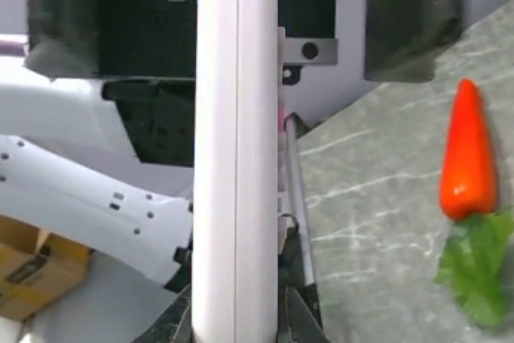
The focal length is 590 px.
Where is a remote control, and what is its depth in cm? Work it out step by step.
Location: (235, 95)
Endpoints: (196, 148), (277, 148)
Apparent size = 277 − 196 = 81 px
Physical size ≈ 1.6 cm
Distance from the camera = focal length × physical size ÷ apparent size = 590 × 1.6 ÷ 81 = 11.7 cm
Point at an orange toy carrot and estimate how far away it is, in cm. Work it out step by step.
Location: (465, 155)
Endpoints: (446, 149), (493, 149)
Apparent size = 493 − 446 = 47 px
Physical size ≈ 4.0 cm
Distance from the camera = focal length × physical size ÷ apparent size = 590 × 4.0 ÷ 47 = 50.2 cm
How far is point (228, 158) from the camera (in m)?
0.12
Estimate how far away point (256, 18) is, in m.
0.12
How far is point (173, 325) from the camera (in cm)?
10.9
